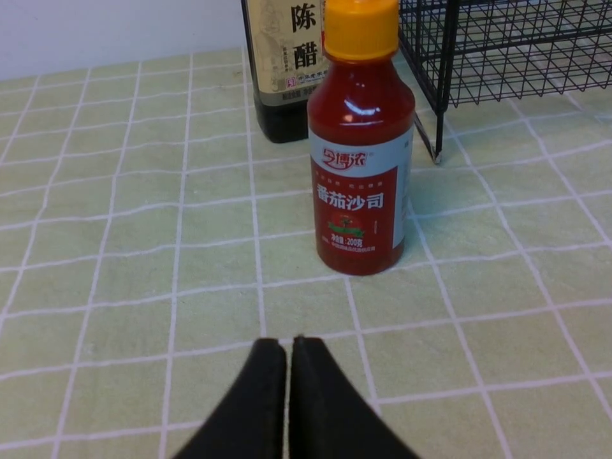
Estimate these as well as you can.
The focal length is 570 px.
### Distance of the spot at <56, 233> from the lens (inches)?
14.3

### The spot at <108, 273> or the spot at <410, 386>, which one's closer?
spot at <410, 386>

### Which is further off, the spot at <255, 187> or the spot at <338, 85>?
spot at <255, 187>

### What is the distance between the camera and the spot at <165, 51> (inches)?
21.5

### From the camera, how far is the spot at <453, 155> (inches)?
15.6

